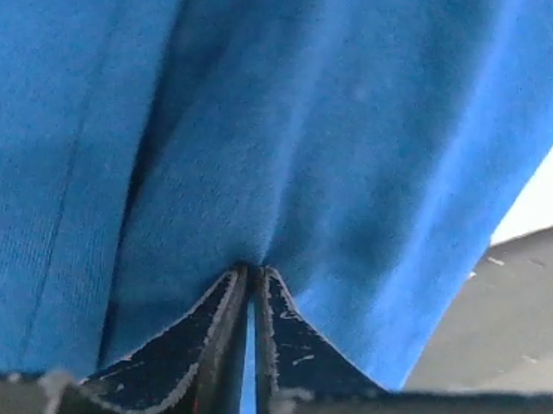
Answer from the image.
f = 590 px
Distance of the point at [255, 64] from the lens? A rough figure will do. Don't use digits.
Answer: one hundred twenty-two millimetres
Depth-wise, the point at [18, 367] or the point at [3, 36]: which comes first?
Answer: the point at [3, 36]
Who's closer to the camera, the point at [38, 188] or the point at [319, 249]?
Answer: the point at [38, 188]
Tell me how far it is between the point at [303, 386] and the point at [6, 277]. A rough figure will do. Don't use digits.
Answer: eighty-three millimetres
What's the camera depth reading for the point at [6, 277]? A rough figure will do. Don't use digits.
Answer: one hundred twenty-nine millimetres
